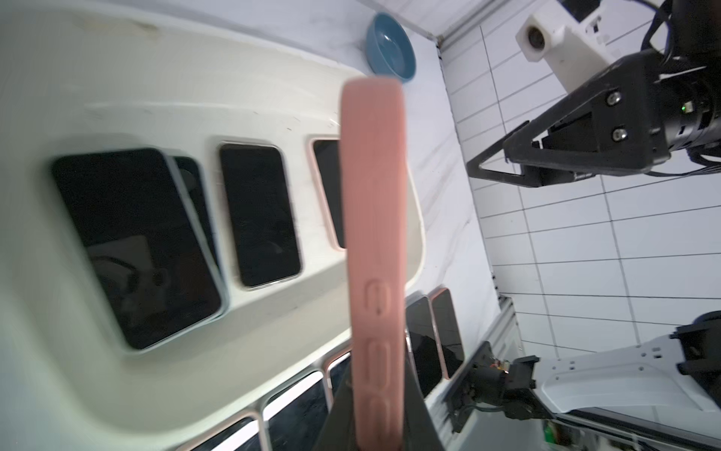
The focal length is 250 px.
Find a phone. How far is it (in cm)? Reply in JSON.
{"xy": [251, 165], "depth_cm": 27.9}
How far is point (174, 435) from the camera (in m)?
0.15
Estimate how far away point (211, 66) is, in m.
0.23
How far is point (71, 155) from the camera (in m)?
0.18
